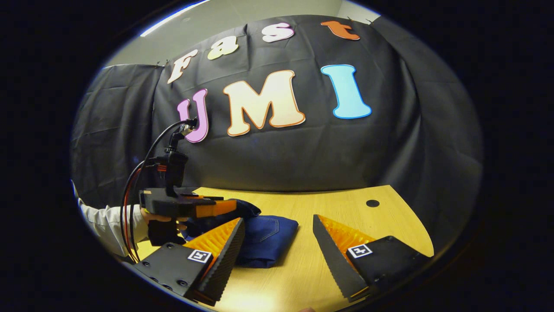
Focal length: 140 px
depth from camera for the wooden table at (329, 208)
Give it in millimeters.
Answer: 458 mm
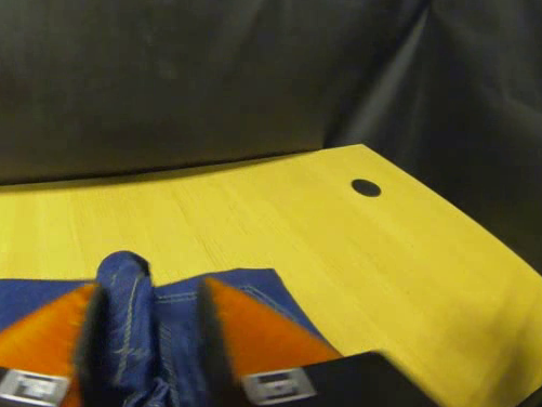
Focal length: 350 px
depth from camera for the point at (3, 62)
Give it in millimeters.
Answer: 247 mm
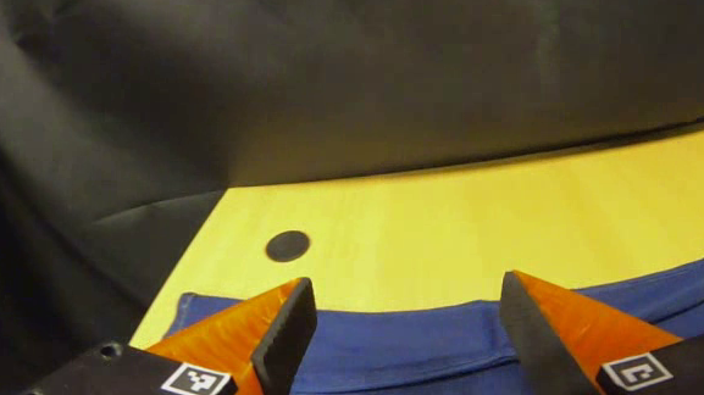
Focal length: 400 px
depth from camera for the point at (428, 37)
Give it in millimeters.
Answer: 356 mm
